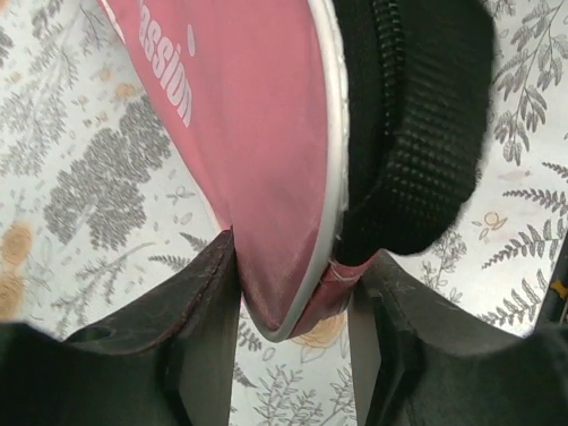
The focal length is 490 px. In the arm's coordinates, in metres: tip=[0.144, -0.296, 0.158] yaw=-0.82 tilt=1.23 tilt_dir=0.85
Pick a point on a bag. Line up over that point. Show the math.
Bag: pixel (313, 68)
Where the gripper would land: (300, 243)
Error right in the picture ≈ 0.021 m
Error up in the picture ≈ 0.017 m
Picture right, in the arm's axes = (cos(yaw), sin(yaw)) = (cos(-0.82), sin(-0.82)) = (0.682, -0.731)
Picture up, in the arm's axes = (-sin(yaw), cos(yaw)) = (0.731, 0.682)
Move = error right * picture right + error up * picture up = 0.021 * (0.682, -0.731) + 0.017 * (0.731, 0.682) = (0.027, -0.004) m
Target = tip + move = (0.144, -0.296) + (0.027, -0.004) = (0.171, -0.300) m
Distance to move = sqrt(0.027^2 + (-0.004)^2) = 0.027 m
Lined up already (within 0.02 m)? 0.027 >= 0.02, so no
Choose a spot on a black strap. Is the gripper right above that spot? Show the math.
Black strap: pixel (396, 219)
Where the gripper would land: (300, 243)
Error right in the picture ≈ 0.034 m
Error up in the picture ≈ -0.010 m (measured parallel to the ground, though from here the point appears above the landing spot)
Picture right, in the arm's axes = (cos(yaw), sin(yaw)) = (cos(-0.82), sin(-0.82)) = (0.682, -0.731)
Picture up, in the arm's axes = (-sin(yaw), cos(yaw)) = (0.731, 0.682)
Move = error right * picture right + error up * picture up = 0.034 * (0.682, -0.731) + (-0.010) * (0.731, 0.682) = (0.016, -0.032) m
Target = tip + move = (0.144, -0.296) + (0.016, -0.032) = (0.160, -0.328) m
Distance to move = sqrt(0.016^2 + (-0.032)^2) = 0.036 m
Lined up (within 0.02 m)? 0.036 >= 0.02, so no
